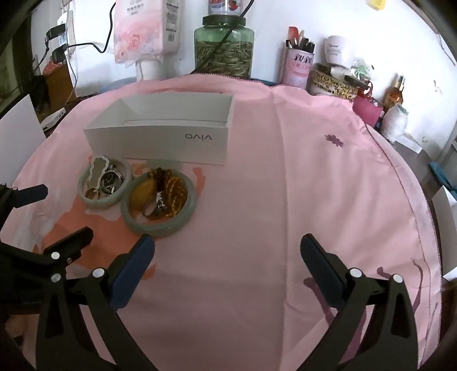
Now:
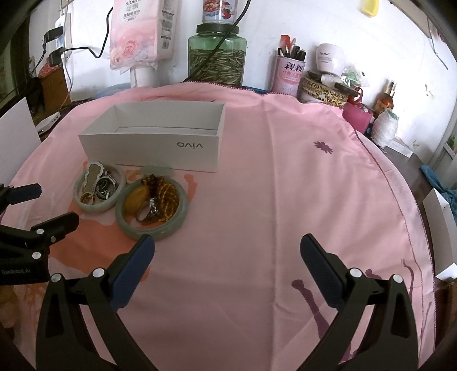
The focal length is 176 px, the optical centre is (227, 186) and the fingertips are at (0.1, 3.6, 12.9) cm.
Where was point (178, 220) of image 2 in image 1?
[186, 214]
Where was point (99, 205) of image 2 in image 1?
[104, 200]
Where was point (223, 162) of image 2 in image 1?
[233, 154]
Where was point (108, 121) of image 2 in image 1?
[113, 115]
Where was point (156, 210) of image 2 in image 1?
[163, 205]
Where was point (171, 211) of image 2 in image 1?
[179, 205]
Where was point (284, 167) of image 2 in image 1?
[295, 161]
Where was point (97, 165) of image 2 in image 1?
[103, 159]
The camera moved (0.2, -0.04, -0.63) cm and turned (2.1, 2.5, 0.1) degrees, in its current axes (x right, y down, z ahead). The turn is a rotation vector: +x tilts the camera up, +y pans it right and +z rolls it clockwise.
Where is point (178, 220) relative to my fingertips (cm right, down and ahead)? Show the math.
Same point in image 1: (186, 214)
Lens distortion: small
Without the rotation = (186, 214) rotated by (-2.1, -2.5, -0.1) degrees = (178, 221)
Shift in y = 221 − 220 = 1 px, too small to triangulate
Depth by eye ≈ 13.9 cm
Right of the camera ≈ -4.0 cm
Down from the camera ≈ 2.8 cm
Offset = (right, down, depth) − fingertips = (-4.0, 2.8, 13.9) − (0.1, 3.6, 12.9) = (-4.1, -0.8, 1.0) cm
Between the fingers? maybe
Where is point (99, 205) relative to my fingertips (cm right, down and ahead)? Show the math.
Same point in image 1: (104, 200)
Lens distortion: too large to triangulate
Depth by eye ≈ 13.8 cm
Right of the camera ≈ -12.4 cm
Down from the camera ≈ 1.8 cm
Offset = (right, down, depth) − fingertips = (-12.4, 1.8, 13.8) − (0.1, 3.6, 12.9) = (-12.5, -1.8, 0.9) cm
Between the fingers? no
